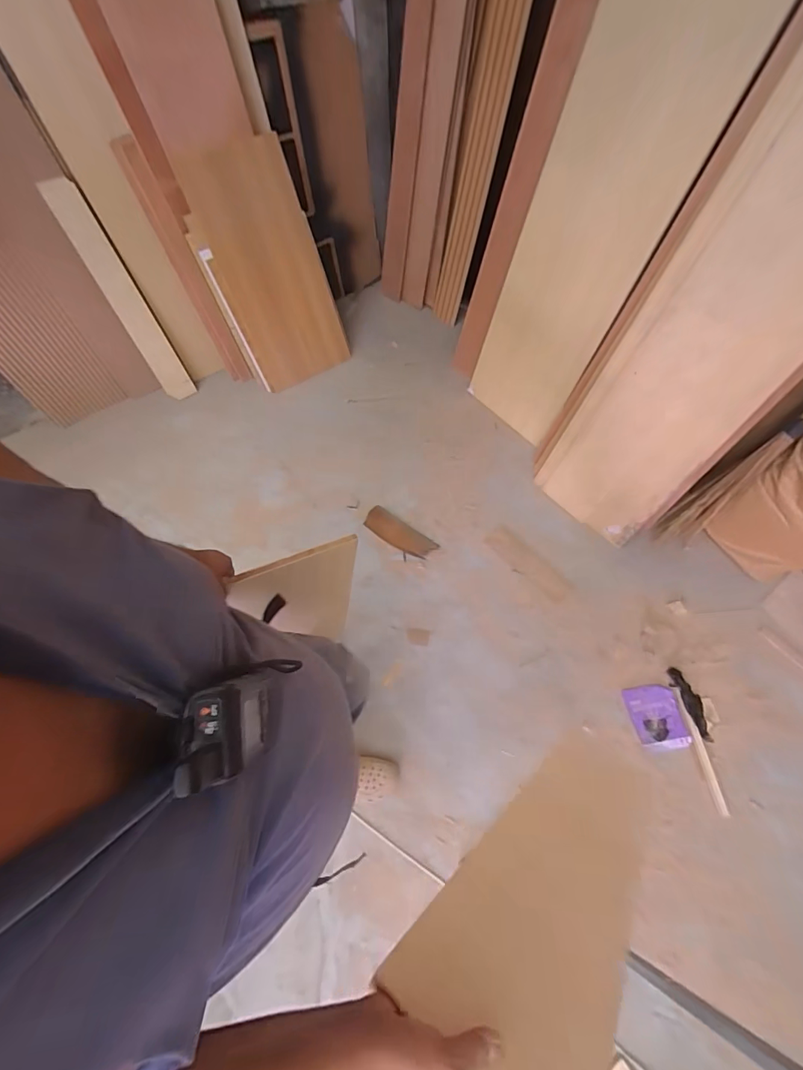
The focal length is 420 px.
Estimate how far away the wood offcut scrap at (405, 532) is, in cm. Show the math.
Edge pixels: (367, 513), (429, 555)
Physical size ~ 30.1 cm
Apparent size = sqrt((429 - 367)**2 + (555 - 513)**2) = 75 px
Depth = focal length * physical size / apparent size = 420 * 30.1 / 75 = 168.6 cm
